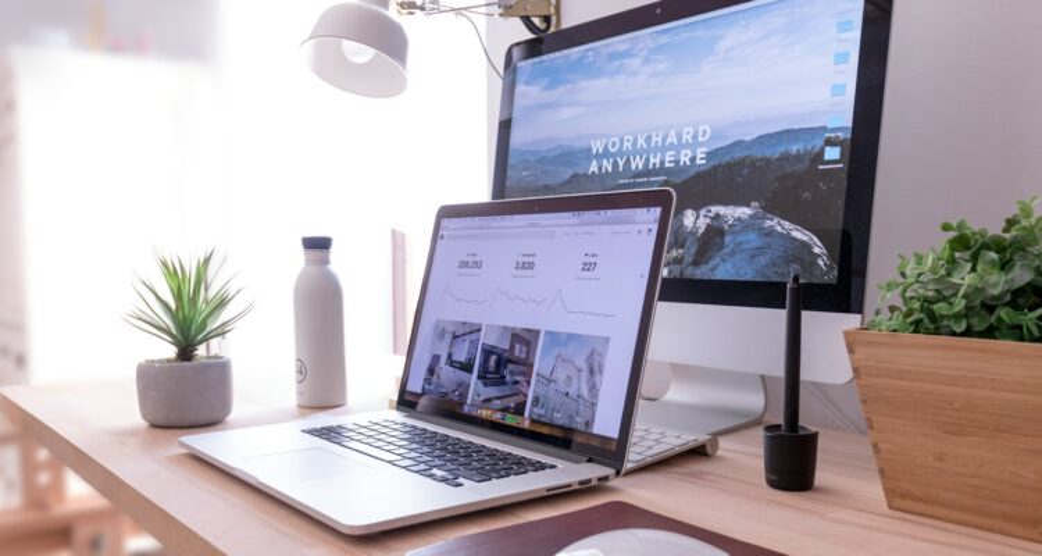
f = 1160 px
- Checking: how far is the laptop from my camera right now (m)? Leave out the unit.
= 1.19
- Estimate how far from the lens the laptop keyboard @ <428, 451> is. (Unit: m) Leave out the unit.
= 1.11
- What's the depth of pixel <668, 346> in this frame (m)? Leave out the unit.
= 1.28
- Is the separation between the white water bottle and the camera under 0.8 meters?
= no
- What is the depth value of the monitor stand (m)? Leave out the unit.
= 1.36
